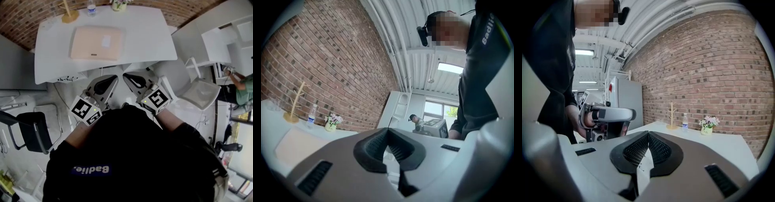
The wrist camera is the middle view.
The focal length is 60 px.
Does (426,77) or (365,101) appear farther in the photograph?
(426,77)

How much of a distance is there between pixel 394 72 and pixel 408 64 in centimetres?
54.4

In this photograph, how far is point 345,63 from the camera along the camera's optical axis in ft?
1.89

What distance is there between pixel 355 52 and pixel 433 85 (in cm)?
284.1

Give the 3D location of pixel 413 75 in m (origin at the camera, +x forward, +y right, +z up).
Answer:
(2.095, 1.014, 0.924)

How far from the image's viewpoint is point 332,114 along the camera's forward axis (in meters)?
0.52

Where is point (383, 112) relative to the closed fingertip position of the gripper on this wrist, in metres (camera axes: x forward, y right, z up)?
(1.358, -0.088, -0.255)

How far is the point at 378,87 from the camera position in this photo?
123.7 centimetres

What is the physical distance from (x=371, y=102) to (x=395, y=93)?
0.73 metres

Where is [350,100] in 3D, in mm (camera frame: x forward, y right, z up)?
(750, -508, -1)

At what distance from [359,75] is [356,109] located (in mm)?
525

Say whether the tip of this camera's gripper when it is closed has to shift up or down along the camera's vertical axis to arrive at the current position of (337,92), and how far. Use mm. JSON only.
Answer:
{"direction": "up", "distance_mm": 135}

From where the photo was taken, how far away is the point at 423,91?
8.563 feet

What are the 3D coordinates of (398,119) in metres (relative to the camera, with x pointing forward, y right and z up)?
(1.964, 0.376, -0.679)

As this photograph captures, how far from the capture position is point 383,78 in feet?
4.36

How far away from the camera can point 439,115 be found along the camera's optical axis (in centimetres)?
229.0

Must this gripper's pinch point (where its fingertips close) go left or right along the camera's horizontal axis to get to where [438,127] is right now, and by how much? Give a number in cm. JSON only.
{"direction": "right", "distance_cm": 12.1}

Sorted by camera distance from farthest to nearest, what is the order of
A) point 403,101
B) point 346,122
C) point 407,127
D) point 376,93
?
point 407,127, point 403,101, point 376,93, point 346,122

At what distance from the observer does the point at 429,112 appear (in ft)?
8.16

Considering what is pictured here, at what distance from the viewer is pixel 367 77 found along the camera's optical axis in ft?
3.07

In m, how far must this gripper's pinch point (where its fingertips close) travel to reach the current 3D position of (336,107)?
0.79

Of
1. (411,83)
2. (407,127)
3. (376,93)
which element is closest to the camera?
(376,93)

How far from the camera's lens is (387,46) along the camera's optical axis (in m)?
1.12

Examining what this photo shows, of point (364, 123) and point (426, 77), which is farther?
point (426, 77)

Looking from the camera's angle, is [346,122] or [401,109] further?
[401,109]

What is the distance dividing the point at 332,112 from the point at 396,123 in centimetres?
178.0

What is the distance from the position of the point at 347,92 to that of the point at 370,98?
455mm
